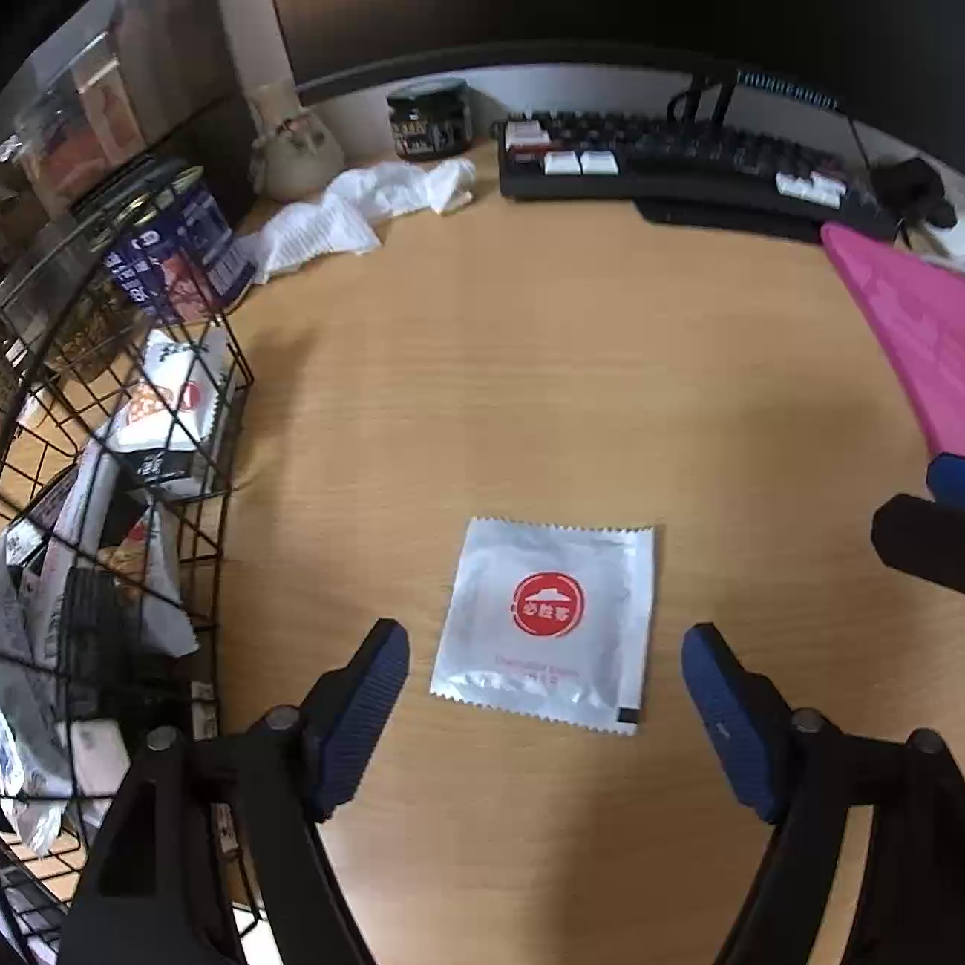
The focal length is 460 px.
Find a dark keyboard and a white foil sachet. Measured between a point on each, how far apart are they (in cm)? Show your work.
Dark keyboard: pixel (682, 164), depth ≈ 22.6 cm
White foil sachet: pixel (545, 624), depth ≈ 13.8 cm
Difference across the image ≈ 27.5 cm
Depth difference = 22.6 − 13.8 = 8.8 cm
Distance = √(difference across the image² + depth difference²) = √(27.5² + 8.8²) = 28.9 cm
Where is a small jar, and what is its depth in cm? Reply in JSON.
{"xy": [430, 119], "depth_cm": 24.4}
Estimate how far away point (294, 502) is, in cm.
15.9
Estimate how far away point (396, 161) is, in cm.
28.2
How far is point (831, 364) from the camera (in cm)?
18.4
